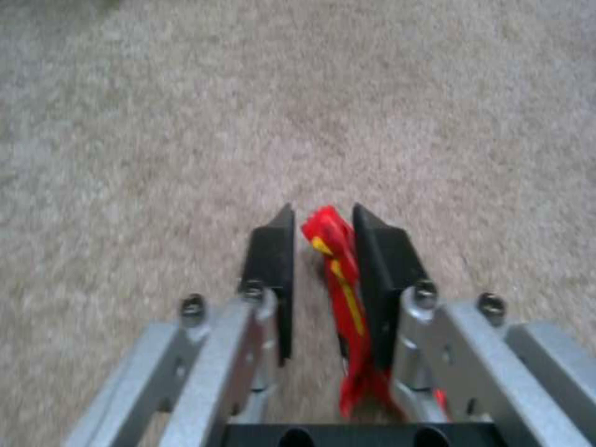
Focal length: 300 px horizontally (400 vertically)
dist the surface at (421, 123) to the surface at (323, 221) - 4.6 inches
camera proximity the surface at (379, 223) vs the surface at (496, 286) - the surface at (379, 223)
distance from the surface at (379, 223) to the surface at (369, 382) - 2.1 inches
